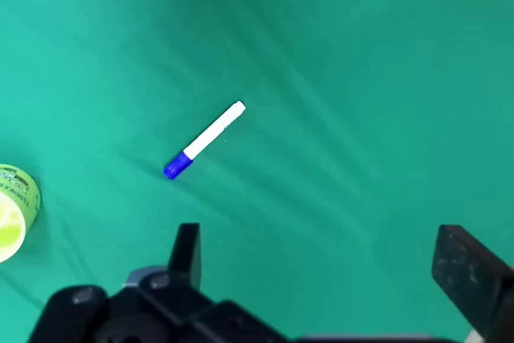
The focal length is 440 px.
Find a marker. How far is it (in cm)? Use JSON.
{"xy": [176, 167], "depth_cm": 55.0}
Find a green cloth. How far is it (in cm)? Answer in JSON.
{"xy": [60, 74], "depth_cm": 49.9}
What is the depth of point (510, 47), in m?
0.63
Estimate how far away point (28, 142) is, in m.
0.51
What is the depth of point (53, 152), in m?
0.52
